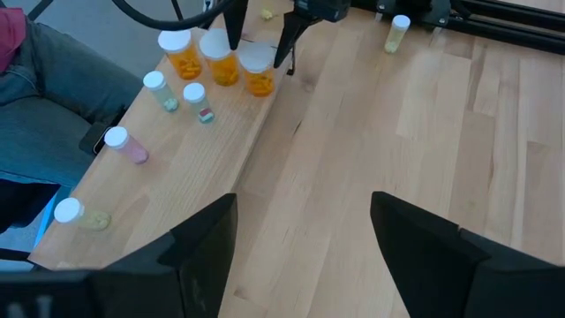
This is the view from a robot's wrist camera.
the white cap at (69,210) width = 29 millimetres
depth at the white cap at (69,210) = 299 millimetres
